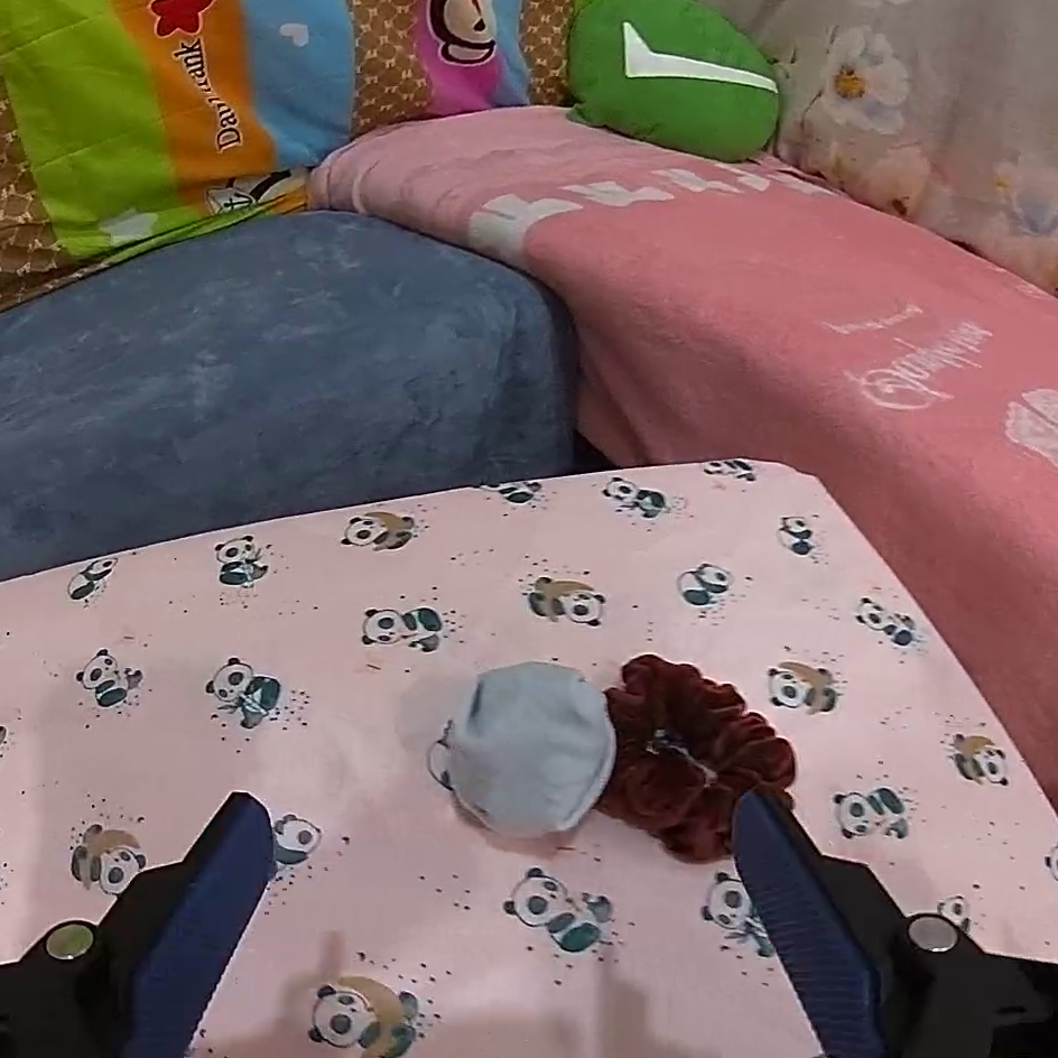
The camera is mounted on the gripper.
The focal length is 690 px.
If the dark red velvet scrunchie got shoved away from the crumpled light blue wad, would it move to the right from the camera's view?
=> yes
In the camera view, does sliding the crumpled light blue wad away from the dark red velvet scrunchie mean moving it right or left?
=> left
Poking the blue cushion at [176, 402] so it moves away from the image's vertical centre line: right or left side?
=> right
